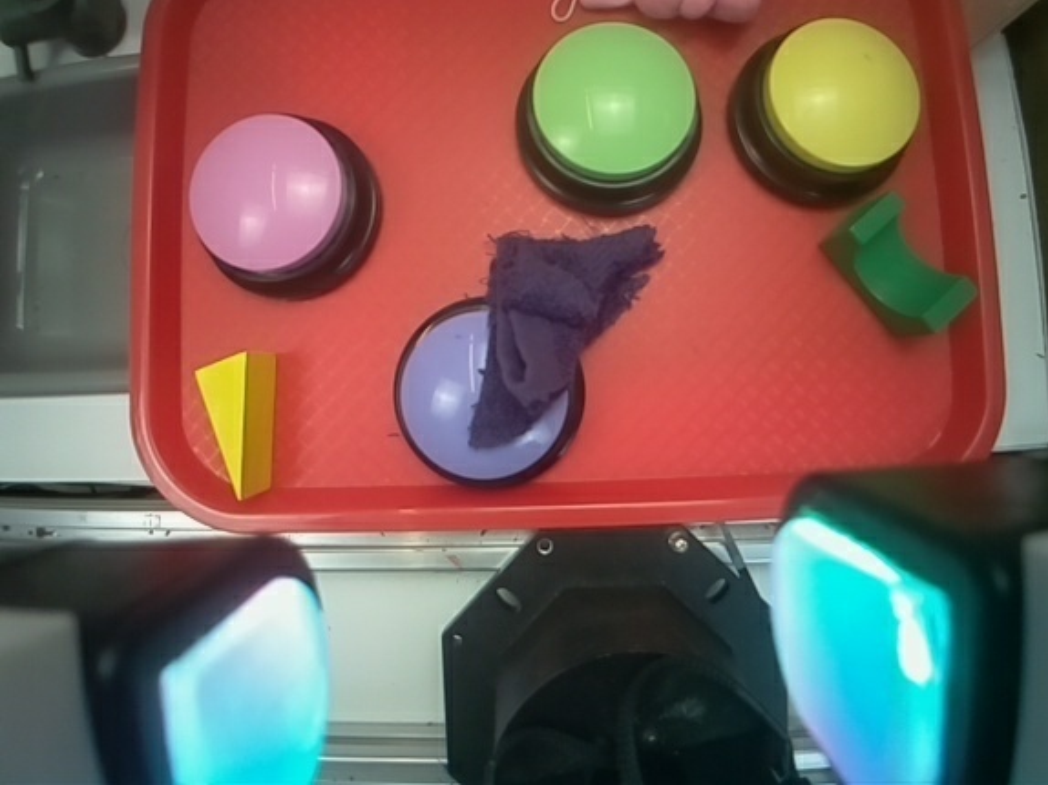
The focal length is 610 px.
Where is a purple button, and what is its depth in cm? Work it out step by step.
Location: (269, 177)
Endpoints: (268, 115), (268, 272)
Size in pixels = 272 - 115 = 157 px
True size ≈ 6.8 cm
Distance = focal length × true size / size in pixels = 610 × 6.8 / 157 = 26.4 cm
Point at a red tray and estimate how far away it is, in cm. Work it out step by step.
Location: (398, 28)
Endpoints: (136, 222), (988, 213)
Size in pixels = √((988 - 136)² + (222 - 213)²) = 852 px
True size ≈ 40.3 cm
Distance = focal length × true size / size in pixels = 610 × 40.3 / 852 = 28.9 cm
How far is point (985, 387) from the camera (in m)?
0.28
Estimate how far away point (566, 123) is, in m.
0.26
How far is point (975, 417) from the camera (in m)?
0.28
